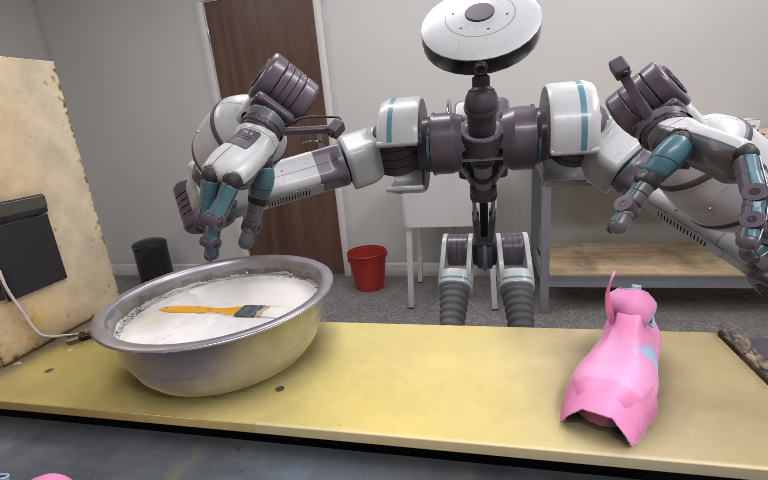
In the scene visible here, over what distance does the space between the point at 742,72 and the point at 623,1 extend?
2.527 feet

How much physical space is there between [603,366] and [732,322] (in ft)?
7.652

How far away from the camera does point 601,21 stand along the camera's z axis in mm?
2463

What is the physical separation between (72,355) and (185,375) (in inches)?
12.16

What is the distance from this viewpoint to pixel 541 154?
3.269 feet

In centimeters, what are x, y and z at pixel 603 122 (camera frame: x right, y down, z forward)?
(47.0, -25.2, 91.8)

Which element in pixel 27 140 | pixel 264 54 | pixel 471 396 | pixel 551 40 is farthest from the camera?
pixel 264 54

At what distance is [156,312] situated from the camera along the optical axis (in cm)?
63.6

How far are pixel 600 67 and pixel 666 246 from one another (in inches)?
45.25

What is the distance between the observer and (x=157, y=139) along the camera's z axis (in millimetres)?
3310

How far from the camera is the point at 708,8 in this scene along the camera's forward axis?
7.677ft

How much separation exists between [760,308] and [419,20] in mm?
2520

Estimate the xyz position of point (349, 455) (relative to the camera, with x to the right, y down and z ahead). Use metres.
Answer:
(-0.038, 0.235, 0.467)

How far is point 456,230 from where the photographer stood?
301.2 cm

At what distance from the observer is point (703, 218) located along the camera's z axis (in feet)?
2.137

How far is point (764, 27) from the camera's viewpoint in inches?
91.03

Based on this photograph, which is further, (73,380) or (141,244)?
(141,244)

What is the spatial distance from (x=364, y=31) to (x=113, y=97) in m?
2.035

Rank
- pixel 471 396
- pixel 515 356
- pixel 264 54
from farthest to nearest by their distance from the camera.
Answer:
pixel 264 54
pixel 515 356
pixel 471 396

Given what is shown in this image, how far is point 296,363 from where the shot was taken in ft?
1.930

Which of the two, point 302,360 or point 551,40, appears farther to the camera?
point 551,40

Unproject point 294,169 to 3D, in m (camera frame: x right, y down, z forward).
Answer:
(-0.209, -0.165, 0.999)

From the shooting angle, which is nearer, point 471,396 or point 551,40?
point 471,396
